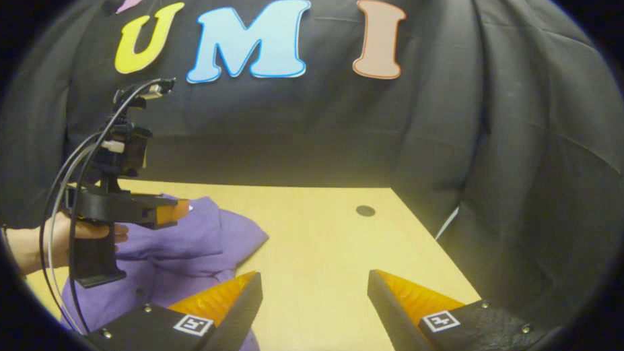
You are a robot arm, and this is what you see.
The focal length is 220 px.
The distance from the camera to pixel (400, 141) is 0.631 meters.
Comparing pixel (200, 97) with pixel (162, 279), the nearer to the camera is pixel (162, 279).
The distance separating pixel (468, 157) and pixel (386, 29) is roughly 0.519 meters.
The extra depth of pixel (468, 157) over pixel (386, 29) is 0.106 meters.
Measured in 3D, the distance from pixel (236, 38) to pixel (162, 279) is 0.678 meters.
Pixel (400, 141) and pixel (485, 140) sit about 0.289 meters from each other.
